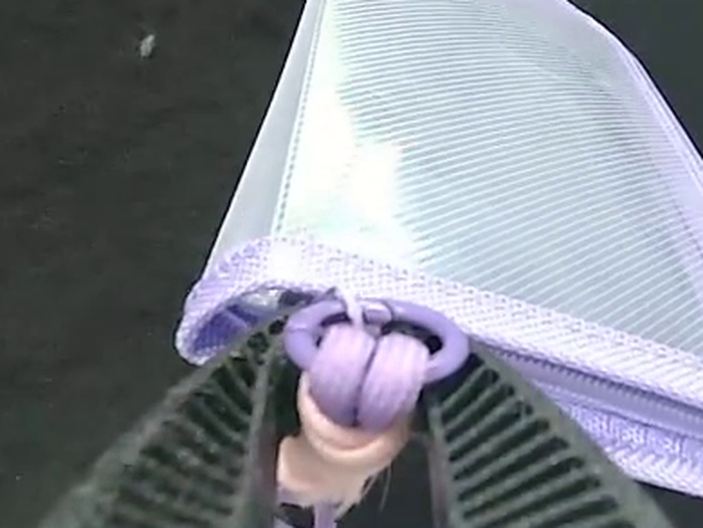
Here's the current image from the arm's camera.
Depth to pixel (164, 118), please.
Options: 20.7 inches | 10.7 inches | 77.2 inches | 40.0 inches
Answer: 10.7 inches
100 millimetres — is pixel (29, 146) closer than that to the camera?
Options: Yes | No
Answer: No
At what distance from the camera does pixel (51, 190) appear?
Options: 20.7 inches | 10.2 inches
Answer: 10.2 inches
